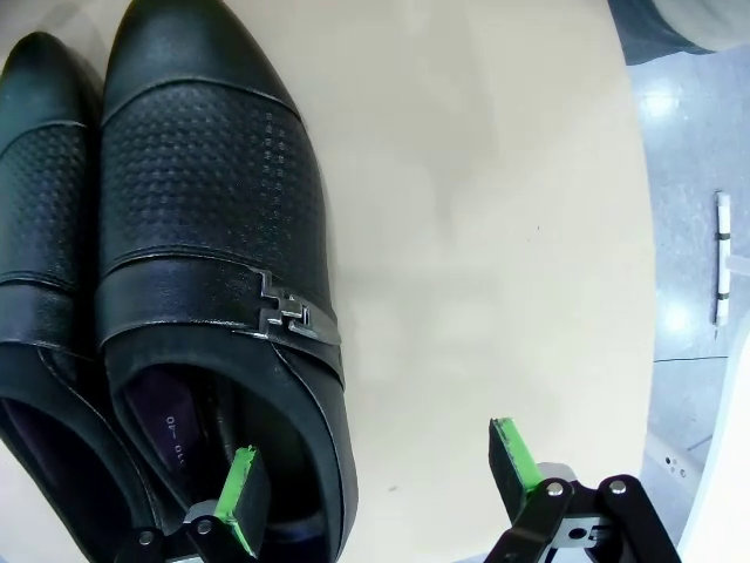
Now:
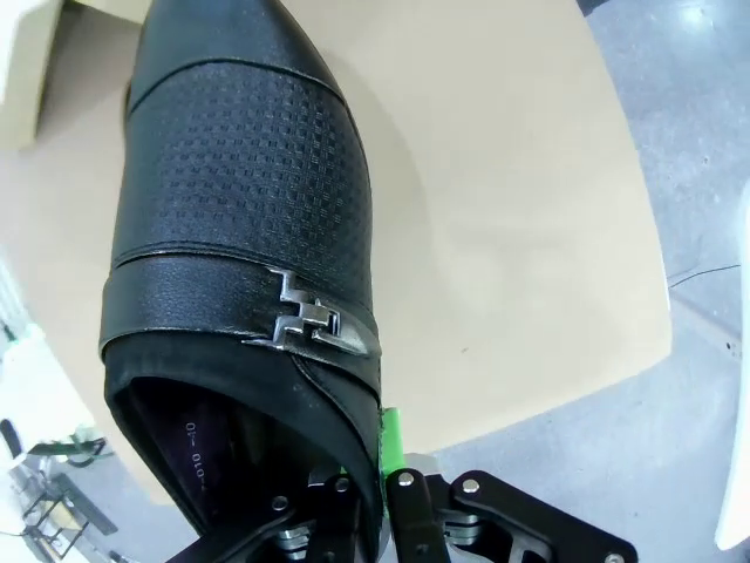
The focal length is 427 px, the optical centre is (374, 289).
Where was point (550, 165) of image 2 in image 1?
[555, 273]
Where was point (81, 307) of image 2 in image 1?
out of view
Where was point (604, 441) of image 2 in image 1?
hidden
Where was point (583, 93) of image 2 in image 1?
[615, 184]
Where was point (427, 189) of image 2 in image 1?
[384, 277]
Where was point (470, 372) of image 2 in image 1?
[395, 510]
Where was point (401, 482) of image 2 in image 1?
on the gripper
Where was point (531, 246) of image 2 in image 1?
[506, 374]
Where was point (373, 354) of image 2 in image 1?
on the gripper
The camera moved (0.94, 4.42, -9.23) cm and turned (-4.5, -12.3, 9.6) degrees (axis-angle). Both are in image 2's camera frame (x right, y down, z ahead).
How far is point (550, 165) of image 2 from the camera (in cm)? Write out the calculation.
In image 1: (555, 273)
Lens distortion: too large to triangulate
Depth by eye ≈ 27.8 cm
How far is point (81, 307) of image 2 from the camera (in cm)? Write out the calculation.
In image 1: out of view, so can't triangulate
Depth by eye ≈ 35.5 cm
